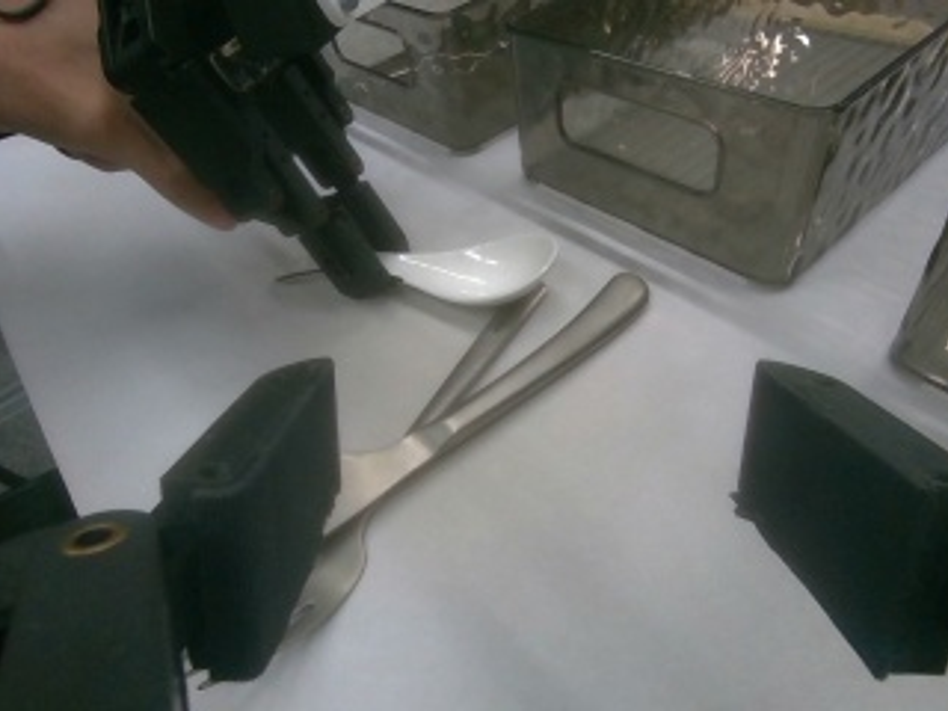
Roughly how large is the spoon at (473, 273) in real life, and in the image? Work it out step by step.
Real size ≈ 6.2 cm
Endpoints: (404, 283), (548, 264)
Size in pixels = sqrt((548 - 404)^2 + (283 - 264)^2) = 145 px
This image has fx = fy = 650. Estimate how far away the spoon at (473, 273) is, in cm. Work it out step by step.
Depth = focal length * real size / size in pixels = 650 * 6.2 / 145 = 27.8 cm
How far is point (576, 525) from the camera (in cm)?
19.7
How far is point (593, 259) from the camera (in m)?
0.29
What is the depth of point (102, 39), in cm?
20.0
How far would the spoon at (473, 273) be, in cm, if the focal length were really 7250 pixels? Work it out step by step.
Depth = focal length * real size / size in pixels = 7250 * 6.2 / 145 = 310.0 cm
